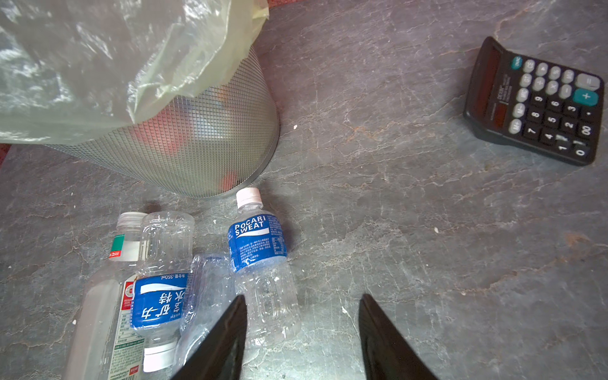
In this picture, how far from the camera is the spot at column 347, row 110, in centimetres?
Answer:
33.2 centimetres or so.
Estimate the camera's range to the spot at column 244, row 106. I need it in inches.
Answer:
Around 9.2 inches.
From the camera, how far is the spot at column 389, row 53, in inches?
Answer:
Roughly 13.7 inches from the viewpoint.
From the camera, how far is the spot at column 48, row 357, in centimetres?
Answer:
About 30.0 centimetres from the camera.
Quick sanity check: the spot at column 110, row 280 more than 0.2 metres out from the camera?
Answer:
Yep.
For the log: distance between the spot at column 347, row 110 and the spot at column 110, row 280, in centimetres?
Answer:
roughly 38.6 centimetres
